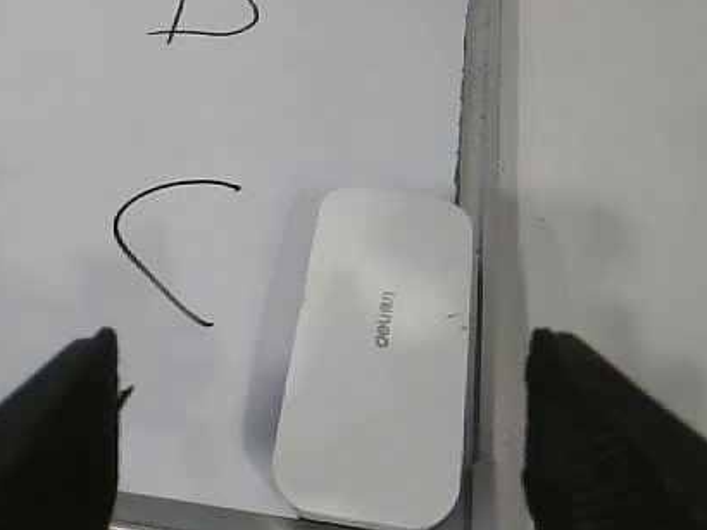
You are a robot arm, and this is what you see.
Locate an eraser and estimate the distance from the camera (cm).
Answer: (x=376, y=354), 29.2 cm
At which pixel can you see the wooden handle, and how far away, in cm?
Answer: Not in frame
